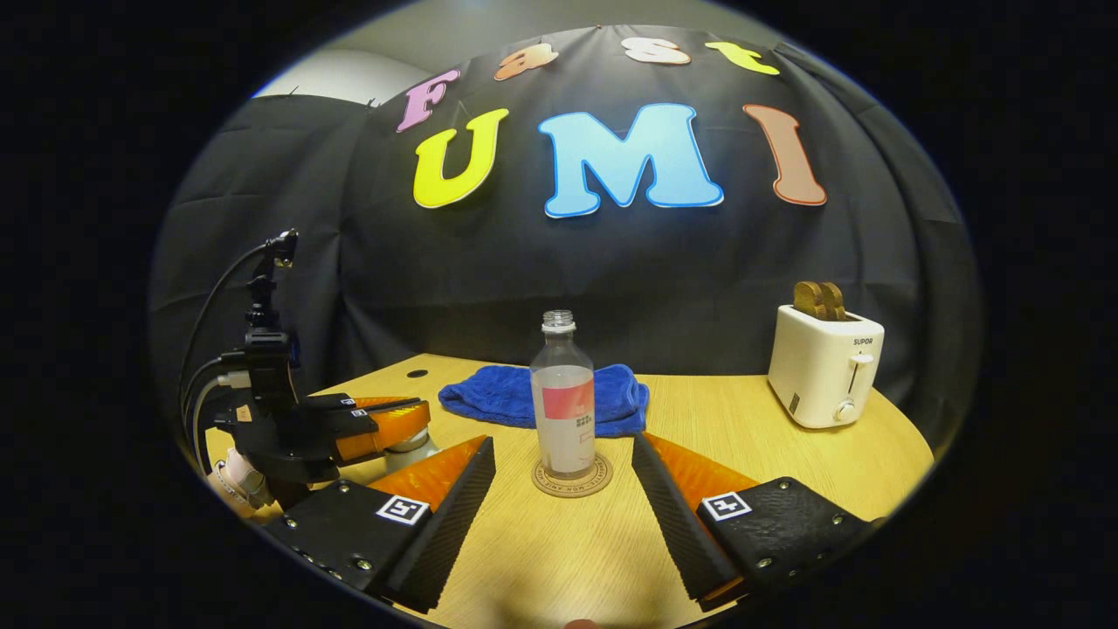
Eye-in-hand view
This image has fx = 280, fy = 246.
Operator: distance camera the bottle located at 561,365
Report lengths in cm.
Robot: It's about 24.5cm away.
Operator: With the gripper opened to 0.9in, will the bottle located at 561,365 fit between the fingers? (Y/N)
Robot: N.
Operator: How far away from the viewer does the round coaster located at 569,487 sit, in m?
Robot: Depth: 0.254m.
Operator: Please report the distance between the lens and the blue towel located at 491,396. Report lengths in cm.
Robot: It's about 46.1cm away.
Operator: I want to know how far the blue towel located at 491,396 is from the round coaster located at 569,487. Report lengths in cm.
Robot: Roughly 25.0cm.
